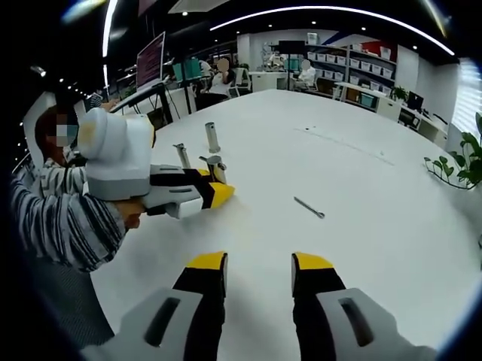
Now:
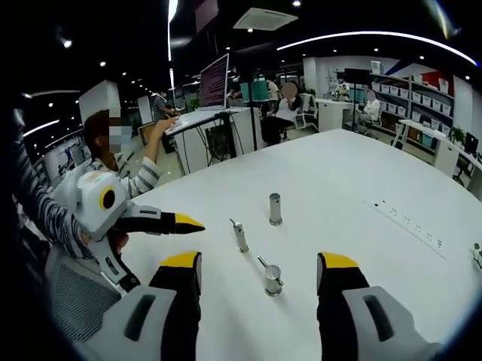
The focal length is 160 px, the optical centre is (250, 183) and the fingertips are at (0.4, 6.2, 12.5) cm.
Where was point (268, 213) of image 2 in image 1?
[207, 146]
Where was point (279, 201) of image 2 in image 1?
[213, 127]
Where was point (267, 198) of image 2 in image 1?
[204, 130]
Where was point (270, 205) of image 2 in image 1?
[208, 137]
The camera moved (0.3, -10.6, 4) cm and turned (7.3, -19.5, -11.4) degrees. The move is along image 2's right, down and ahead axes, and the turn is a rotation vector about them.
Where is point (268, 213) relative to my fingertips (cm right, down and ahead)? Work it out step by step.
Match in image 1: (207, 146)
Lens distortion: too large to triangulate
Estimated depth ≈ 33.4 cm
Right of the camera = (x − centre x) × depth ÷ focal length = (268 − 250) × 33.4 ÷ 160 = 3.8 cm
Down from the camera = (y − centre y) × depth ÷ focal length = (213 − 183) × 33.4 ÷ 160 = 6.3 cm
Offset = (right, down, depth) − fingertips = (3.8, 6.3, 33.4) − (0.4, 6.2, 12.5) = (3.4, 0.1, 20.9) cm
Is that point where the fingertips would close? no
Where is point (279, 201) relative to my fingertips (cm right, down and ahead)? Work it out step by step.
Match in image 1: (213, 127)
Lens distortion: too large to triangulate
Estimated depth ≈ 27.7 cm
Right of the camera = (x − centre x) × depth ÷ focal length = (279 − 250) × 27.7 ÷ 160 = 5.0 cm
Down from the camera = (y − centre y) × depth ÷ focal length = (201 − 183) × 27.7 ÷ 160 = 3.1 cm
Offset = (right, down, depth) − fingertips = (5.0, 3.1, 27.7) − (0.4, 6.2, 12.5) = (4.6, -3.1, 15.2) cm
Is that point where the fingertips would close? no
